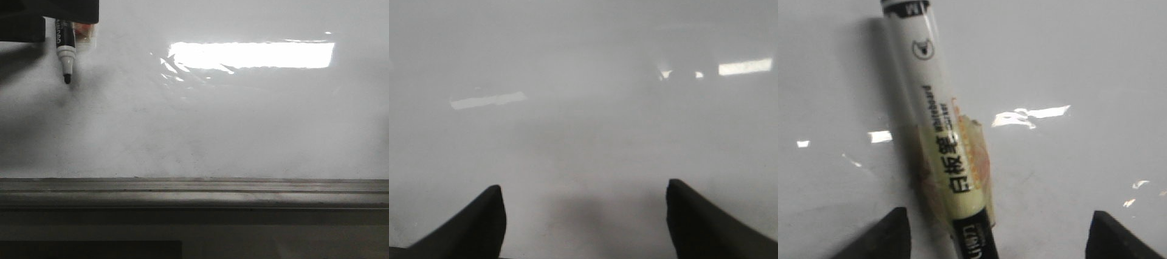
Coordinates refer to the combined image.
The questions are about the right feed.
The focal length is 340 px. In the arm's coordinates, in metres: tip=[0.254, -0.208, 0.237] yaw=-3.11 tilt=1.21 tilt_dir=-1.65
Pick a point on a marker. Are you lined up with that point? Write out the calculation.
Marker: at (946, 156)
Spot straight below the gripper: (994, 243)
Offset right in the image ≈ -0.025 m
Offset up in the image ≈ 0.012 m
Image right, in the arm's axes = (cos(yaw), sin(yaw)) = (cos(-3.11), sin(-3.11)) = (-1.000, -0.032)
Image up, in the arm's axes = (-sin(yaw), cos(yaw)) = (0.032, -1.000)
Move = offset right · image right + offset up · image up = -0.025 · (-1.000, -0.032) + 0.012 · (0.032, -1.000) = (0.025, -0.011) m
Goal = tip + move = (0.254, -0.208) + (0.025, -0.011) = (0.279, -0.219) m
Length of the move = √(0.025² + (-0.011)²) = 0.027 m
Lined up (within 0.02 m)? 0.027 ≥ 0.02, so no
